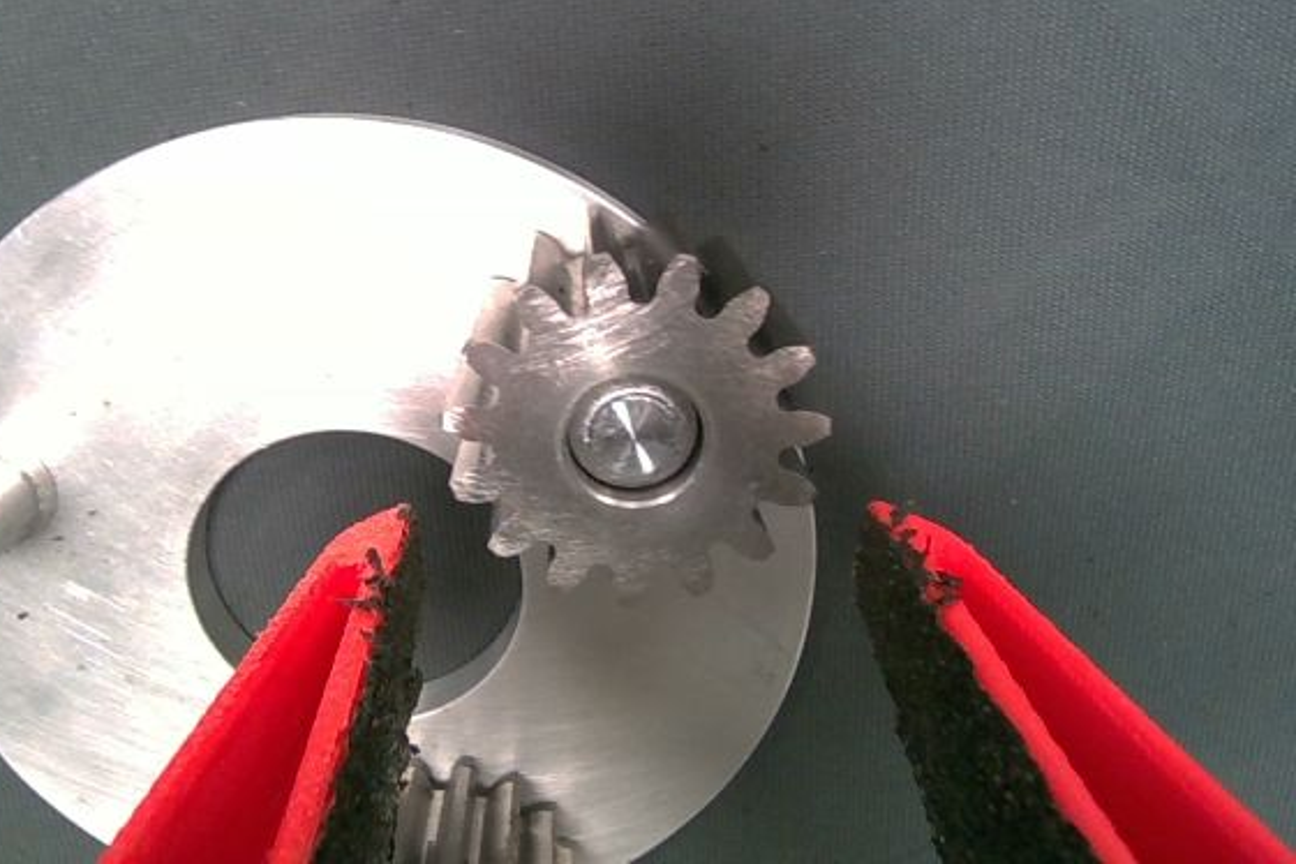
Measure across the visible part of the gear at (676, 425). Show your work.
True size ≈ 3.8 cm
Edges: (454, 404), (818, 439)
Apparent size = √((818 - 454)² + (439 - 404)²) = 366 px
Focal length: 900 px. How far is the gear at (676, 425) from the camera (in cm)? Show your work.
Distance = focal length · true size / apparent size = 900 · 3.8 / 366 = 9.3 cm
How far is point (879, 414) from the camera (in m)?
0.14
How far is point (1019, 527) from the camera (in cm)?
14.4
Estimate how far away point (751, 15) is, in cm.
12.1
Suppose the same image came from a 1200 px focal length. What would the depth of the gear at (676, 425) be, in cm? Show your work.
Distance = focal length · true size / apparent size = 1200 · 3.8 / 366 = 12.5 cm
